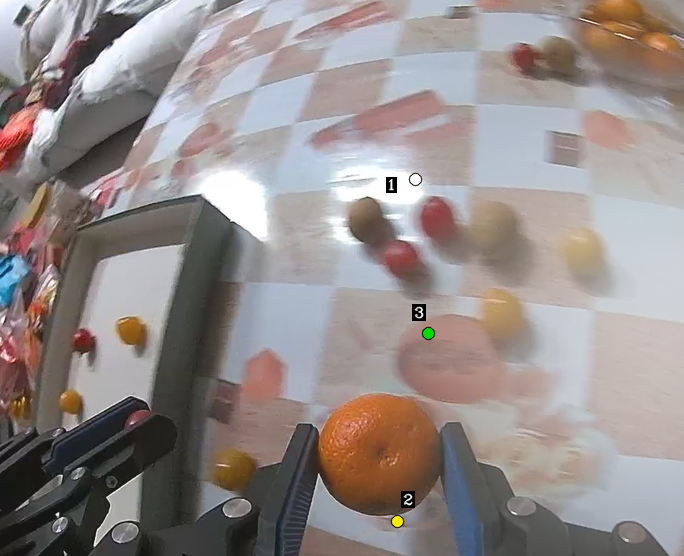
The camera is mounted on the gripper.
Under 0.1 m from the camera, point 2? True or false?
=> False.
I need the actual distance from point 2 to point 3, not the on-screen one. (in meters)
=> 0.091
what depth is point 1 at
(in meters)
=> 0.212
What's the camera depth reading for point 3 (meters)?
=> 0.177
